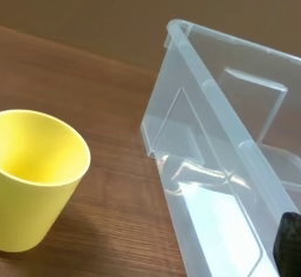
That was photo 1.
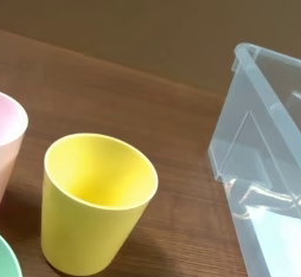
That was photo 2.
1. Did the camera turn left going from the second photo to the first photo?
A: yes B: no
B: no
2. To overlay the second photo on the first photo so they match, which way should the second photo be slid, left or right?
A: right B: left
B: left
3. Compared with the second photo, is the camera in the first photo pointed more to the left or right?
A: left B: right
B: right
